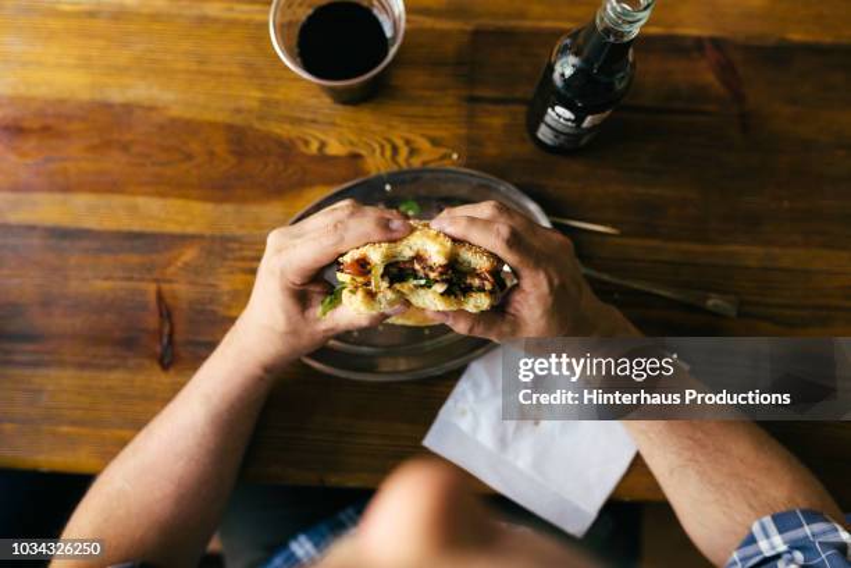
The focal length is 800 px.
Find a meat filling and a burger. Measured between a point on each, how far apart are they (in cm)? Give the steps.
Meat filling: pixel (430, 276), depth: about 51.8 cm
Burger: pixel (420, 276), depth: about 52.2 cm
Difference in the image plane: about 0.6 cm
Depth difference = 52.2 - 51.8 = 0.4 cm
Total distance = sqrt(difference in the image plane^2 + depth difference^2) = sqrt(0.6^2 + 0.4^2) = 0.7 cm
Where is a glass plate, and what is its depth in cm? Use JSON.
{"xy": [410, 340], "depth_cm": 62.4}
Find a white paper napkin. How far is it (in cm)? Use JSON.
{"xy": [529, 450], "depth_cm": 60.1}
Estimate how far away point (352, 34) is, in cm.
60.0
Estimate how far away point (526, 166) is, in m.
0.631
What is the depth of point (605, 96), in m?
0.539
